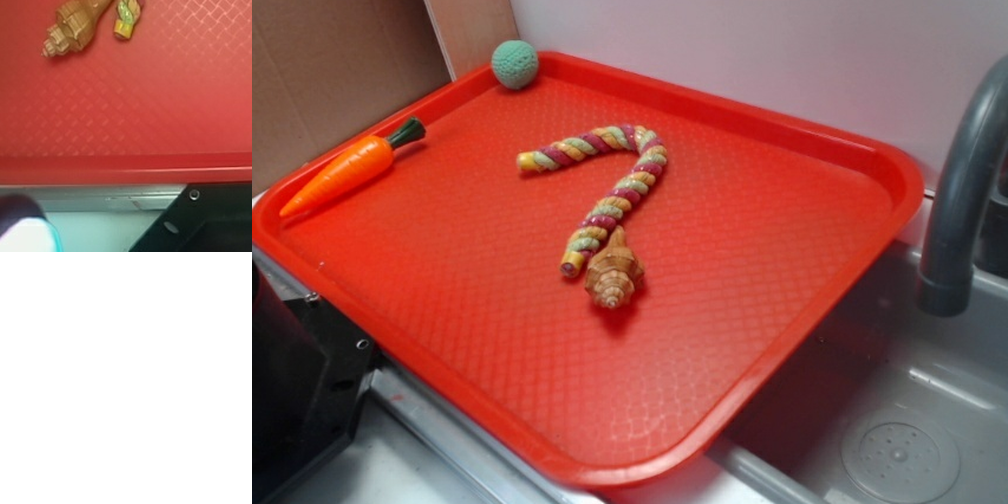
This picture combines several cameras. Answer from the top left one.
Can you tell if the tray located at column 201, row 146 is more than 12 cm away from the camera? yes
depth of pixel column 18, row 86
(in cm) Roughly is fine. 31 cm
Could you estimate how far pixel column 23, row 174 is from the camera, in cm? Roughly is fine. 30 cm
